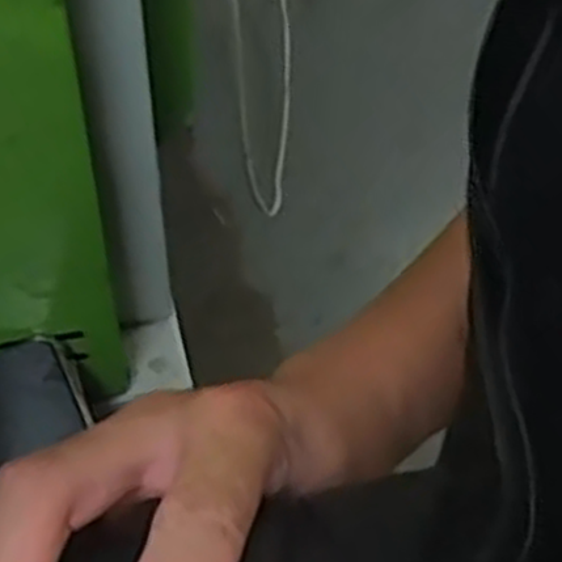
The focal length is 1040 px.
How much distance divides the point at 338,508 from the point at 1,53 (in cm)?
20.8

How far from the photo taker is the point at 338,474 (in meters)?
0.30

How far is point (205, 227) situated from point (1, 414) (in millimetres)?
1177

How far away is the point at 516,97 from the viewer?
247 mm

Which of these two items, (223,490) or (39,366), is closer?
(223,490)

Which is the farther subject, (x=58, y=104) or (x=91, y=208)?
(x=91, y=208)

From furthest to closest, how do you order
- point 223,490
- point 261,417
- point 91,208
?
point 91,208 → point 261,417 → point 223,490

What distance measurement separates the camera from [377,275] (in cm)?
167.0

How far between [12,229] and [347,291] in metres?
1.20

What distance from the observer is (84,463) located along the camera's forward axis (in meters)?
0.26

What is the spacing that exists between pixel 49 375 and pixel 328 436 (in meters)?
0.23

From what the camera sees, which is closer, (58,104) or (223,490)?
(223,490)

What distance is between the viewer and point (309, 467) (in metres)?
0.29

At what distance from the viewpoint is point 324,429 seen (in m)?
0.30

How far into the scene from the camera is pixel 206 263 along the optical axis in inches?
65.87

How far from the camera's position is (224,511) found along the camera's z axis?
23.8 centimetres

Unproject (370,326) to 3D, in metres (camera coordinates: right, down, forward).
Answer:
(0.032, 0.017, 0.387)

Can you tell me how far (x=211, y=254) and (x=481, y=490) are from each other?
1423 millimetres

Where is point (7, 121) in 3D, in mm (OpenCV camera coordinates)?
(-104, -60, 396)

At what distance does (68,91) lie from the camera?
1.314ft

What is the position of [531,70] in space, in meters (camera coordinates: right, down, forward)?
(0.055, -0.046, 0.245)

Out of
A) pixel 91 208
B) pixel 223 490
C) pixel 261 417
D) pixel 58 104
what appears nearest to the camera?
pixel 223 490

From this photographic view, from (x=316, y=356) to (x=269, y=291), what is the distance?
116.7 centimetres
